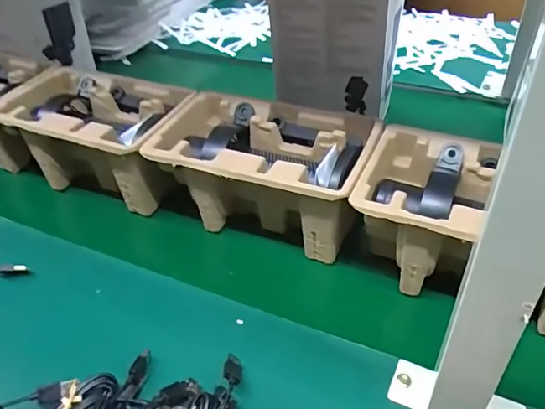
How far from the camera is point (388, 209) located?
41.7 centimetres

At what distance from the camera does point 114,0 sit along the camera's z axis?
2.818ft

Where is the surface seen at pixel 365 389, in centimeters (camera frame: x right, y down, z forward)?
(7.7, 15.3, 40.1)

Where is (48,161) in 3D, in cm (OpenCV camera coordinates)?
(-27.3, -5.2, 59.1)

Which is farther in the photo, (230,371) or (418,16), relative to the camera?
(418,16)

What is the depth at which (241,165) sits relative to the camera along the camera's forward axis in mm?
470

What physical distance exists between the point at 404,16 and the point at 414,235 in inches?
29.46

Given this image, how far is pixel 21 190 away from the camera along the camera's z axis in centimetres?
63.4

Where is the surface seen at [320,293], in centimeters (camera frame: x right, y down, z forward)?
(5.4, 10.1, 54.8)

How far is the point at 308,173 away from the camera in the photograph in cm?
47.1

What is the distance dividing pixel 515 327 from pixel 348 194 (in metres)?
0.184

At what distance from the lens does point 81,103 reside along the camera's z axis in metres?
0.623

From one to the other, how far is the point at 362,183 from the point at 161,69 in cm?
62.8

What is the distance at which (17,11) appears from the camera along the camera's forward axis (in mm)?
673

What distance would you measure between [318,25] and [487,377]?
440 mm

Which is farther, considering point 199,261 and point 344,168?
point 199,261

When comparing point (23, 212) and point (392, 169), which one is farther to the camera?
point (23, 212)

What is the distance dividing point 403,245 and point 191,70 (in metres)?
0.650

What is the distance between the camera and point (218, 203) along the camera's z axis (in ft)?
1.752

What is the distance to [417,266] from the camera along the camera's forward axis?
451 millimetres

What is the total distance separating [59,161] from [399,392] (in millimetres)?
462

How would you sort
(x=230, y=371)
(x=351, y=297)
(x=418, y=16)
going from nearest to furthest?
(x=230, y=371) < (x=351, y=297) < (x=418, y=16)

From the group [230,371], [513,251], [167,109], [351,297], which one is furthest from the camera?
[167,109]
